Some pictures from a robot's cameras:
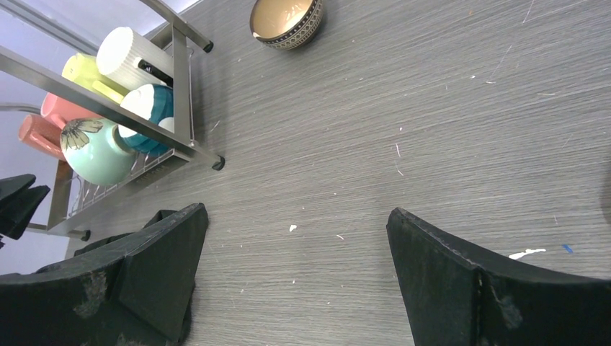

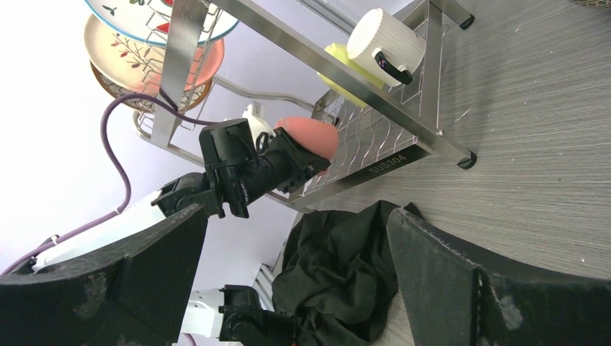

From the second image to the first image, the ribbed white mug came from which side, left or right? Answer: right
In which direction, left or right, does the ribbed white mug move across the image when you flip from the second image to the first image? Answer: left
